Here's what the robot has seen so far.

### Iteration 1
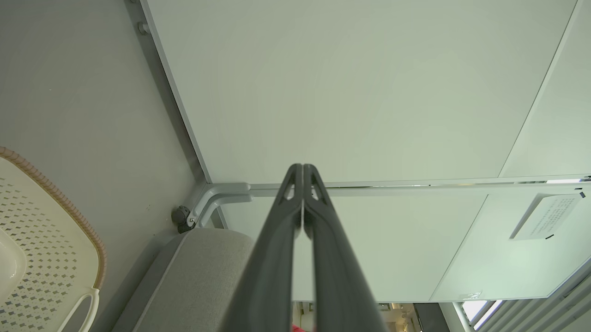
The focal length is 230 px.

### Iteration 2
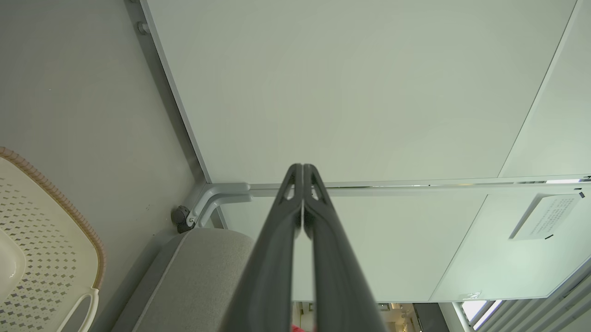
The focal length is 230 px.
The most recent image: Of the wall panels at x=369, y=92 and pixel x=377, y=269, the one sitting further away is pixel x=377, y=269.
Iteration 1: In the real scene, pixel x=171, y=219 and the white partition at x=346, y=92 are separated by 76.1 cm, point to point.
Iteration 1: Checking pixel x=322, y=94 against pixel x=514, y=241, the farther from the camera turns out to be pixel x=514, y=241.
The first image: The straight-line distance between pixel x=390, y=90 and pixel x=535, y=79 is 43.3 cm.
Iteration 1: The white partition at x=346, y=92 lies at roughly 70.9 cm from the camera.
